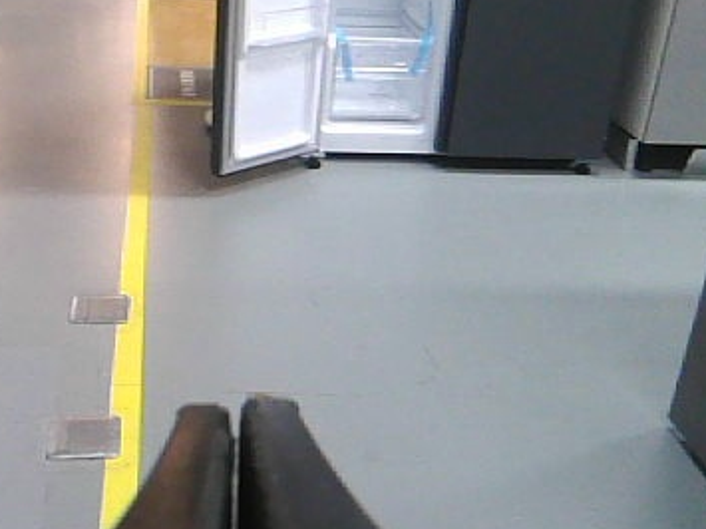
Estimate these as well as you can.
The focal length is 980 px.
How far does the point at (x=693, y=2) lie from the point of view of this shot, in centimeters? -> Looks like 283.9 cm.
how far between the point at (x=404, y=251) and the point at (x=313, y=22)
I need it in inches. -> Just about 27.4 in.
